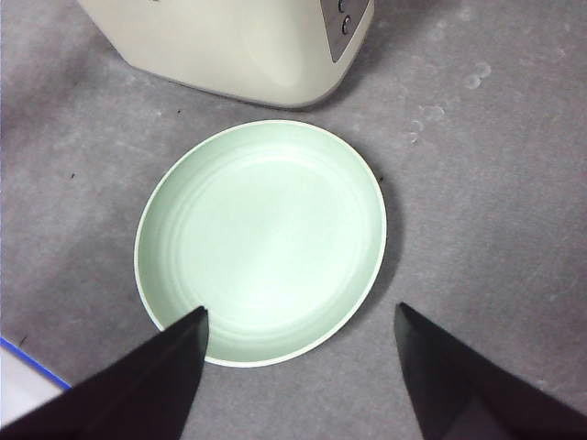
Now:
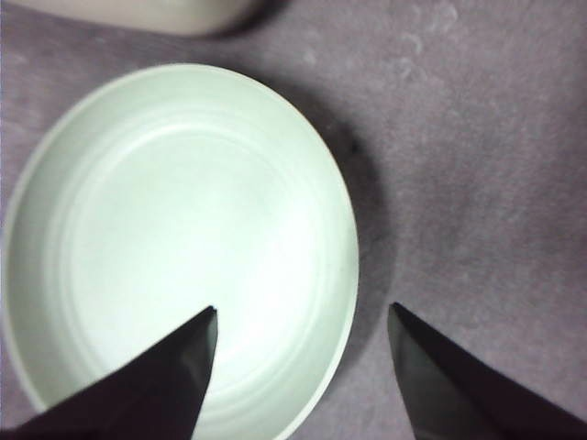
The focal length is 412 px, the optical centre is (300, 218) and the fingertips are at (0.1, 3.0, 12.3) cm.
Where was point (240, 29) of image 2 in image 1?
[313, 109]
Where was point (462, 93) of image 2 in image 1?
[446, 152]
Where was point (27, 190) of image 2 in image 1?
[161, 188]
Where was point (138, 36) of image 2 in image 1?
[246, 107]
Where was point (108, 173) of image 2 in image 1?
[217, 183]
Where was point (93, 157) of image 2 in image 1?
[208, 172]
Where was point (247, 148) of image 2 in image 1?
[313, 173]
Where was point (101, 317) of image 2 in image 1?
[198, 274]
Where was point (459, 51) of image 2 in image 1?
[444, 131]
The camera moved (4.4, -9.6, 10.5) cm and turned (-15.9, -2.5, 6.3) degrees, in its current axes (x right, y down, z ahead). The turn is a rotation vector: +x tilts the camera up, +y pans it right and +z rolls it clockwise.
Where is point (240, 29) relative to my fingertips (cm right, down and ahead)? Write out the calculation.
Match in image 1: (313, 109)
Lens distortion: small
Without the rotation = (313, 109) rotated by (15.9, 2.5, -6.3) degrees = (313, -29)
Shift in x = 313 − 240 = 73 px
Pixels from centre = 313 − 300 = 13 px
Depth = (focal length × move right − pixels from centre × move ahead) / shift = (412 × 4.4 − 13 × 10.5) / 73 = (1812.8 − 136.5) / 73 = 1676.3 / 73 = 23.0 cm
Right of the camera = (x − centre x) × depth / focal length = (240 − 300) × 23.0 / 412 = -3.3 cm
Down from the camera = (y − centre y) × depth / focal length = (29 − 218) × 23.0 / 412 = -10.6 cm
From the fingertips = (right, down, depth) − fingertips = (-3.3, -10.6, 23.0) − (0.1, 3.0, 12.3) = (-3.4, -13.6, 10.7) cm
If I closed now, would that point be between the fingertips? no
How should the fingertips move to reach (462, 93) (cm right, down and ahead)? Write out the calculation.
Match in image 1: (446, 152)
Lens distortion: small
Without the rotation = (446, 152) rotated by (15.9, 2.5, -6.3) degrees = (466, 4)
Shift in y = 4 − 93 = -89 px
Pixels from centre = 4 − 218 = -214 px
Depth = (focal length × move down − pixels from centre × move ahead) / shift = (412 × (-9.6) − (-214) × 10.5) / (-89) = (-3955.2 − (-2247)) / (-89) = -1708.2 / (-89) = 19.2 cm
Right of the camera = (x − centre x) × depth / focal length = (462 − 300) × 19.2 / 412 = 7.5 cm
Down from the camera = (y − centre y) × depth / focal length = (93 − 218) × 19.2 / 412 = -5.8 cm
From the fingertips = (right, down, depth) − fingertips = (7.5, -5.8, 19.2) − (0.1, 3.0, 12.3) = (7.4, -8.8, 6.9) cm
If I closed now, would that point be between the fingertips? no
